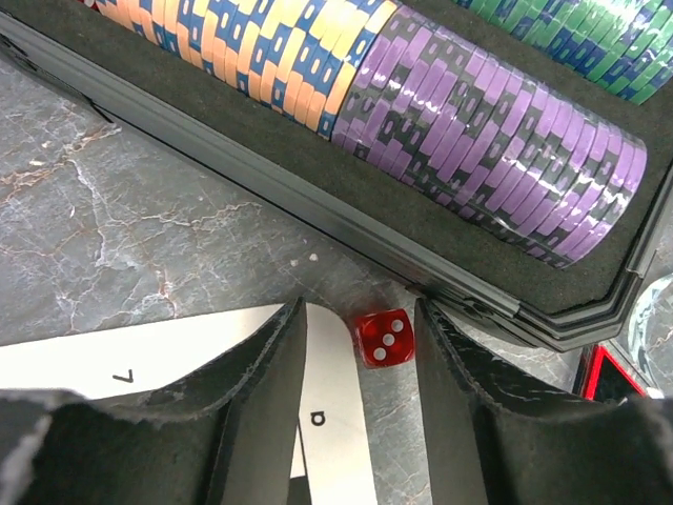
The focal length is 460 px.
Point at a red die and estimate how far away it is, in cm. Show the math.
Position in the image: (383, 330)
Edge pixels: (379, 312), (390, 366)
Apparent size = √((390 - 379)² + (366 - 312)²) = 55 px
True size ≈ 1.8 cm
Depth = focal length · true size / apparent size = 460 · 1.8 / 55 = 15.1 cm
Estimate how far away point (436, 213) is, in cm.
11.5
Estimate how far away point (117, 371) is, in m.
0.151
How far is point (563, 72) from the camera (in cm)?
12.2
